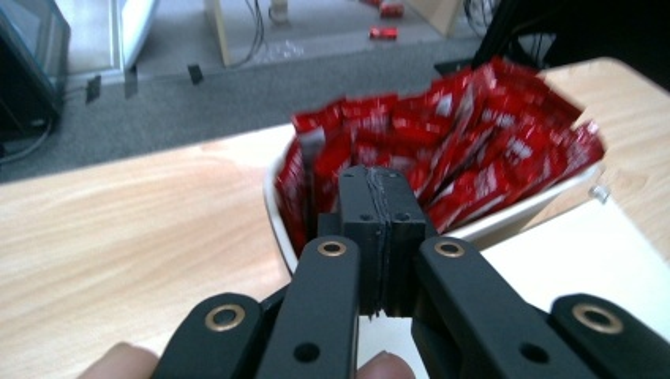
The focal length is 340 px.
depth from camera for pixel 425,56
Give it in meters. 1.729 meters
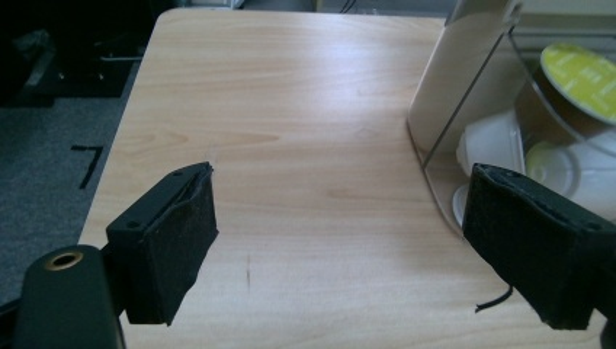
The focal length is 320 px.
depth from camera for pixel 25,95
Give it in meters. 1.161 meters
